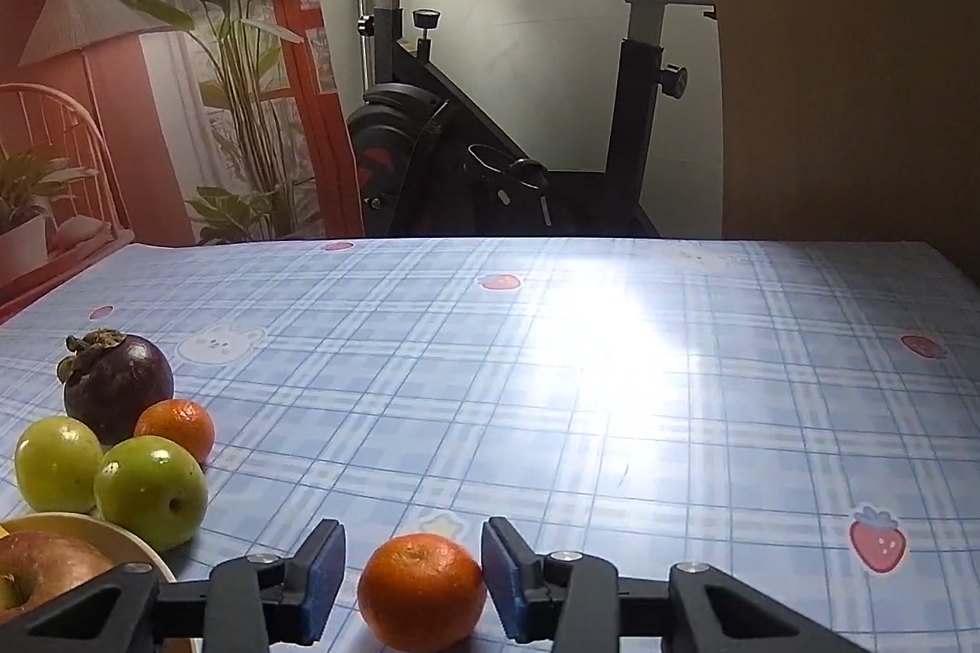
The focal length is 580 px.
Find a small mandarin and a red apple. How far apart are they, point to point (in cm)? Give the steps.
Small mandarin: at (421, 603), depth ≈ 12.9 cm
Red apple: at (22, 580), depth ≈ 12.8 cm
Offset across the image ≈ 10.9 cm
Depth offset = 12.9 − 12.8 = 0.1 cm
Total distance = √(offset across the image² + depth offset²) = √(10.9² + 0.1²) = 10.9 cm
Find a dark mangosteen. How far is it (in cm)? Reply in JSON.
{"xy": [118, 378], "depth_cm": 25.7}
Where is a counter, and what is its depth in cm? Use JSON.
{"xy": [644, 420], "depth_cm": 22.9}
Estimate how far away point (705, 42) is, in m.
0.852
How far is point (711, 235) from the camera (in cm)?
107.2
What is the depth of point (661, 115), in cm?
100.2
